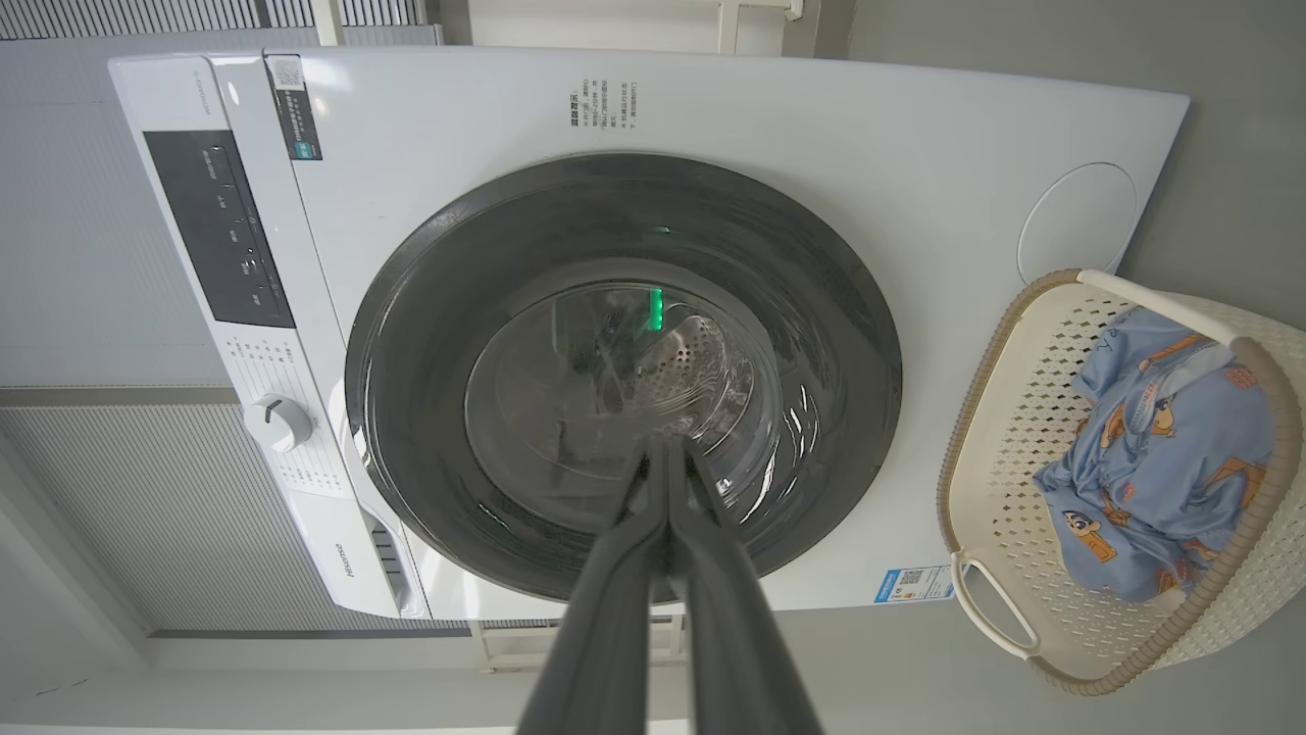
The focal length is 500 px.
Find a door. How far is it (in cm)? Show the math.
Location: (407, 337)
Opposite edges: (347, 409), (895, 333)
Apparent size = sqrt((895 - 347)^2 + (409 - 333)^2) = 553 px
Actual size: about 43.3 cm
Distance from the camera = focal length * actual size / apparent size = 500 * 43.3 / 553 = 39.2 cm
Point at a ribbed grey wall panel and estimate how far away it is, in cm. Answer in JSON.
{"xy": [134, 489], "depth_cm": 123.7}
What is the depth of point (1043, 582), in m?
0.423
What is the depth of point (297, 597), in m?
1.423
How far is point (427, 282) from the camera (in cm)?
34.4
